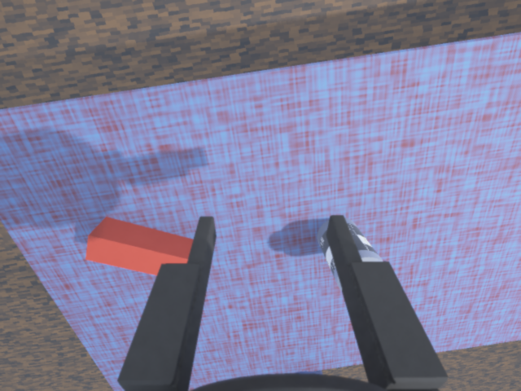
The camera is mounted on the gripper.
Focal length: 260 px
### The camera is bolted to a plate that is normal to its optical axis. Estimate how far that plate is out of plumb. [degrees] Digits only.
65

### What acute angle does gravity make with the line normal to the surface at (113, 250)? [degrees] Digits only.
0

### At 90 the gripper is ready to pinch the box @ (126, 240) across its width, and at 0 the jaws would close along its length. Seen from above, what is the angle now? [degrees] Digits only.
21

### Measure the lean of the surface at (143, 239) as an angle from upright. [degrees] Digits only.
0

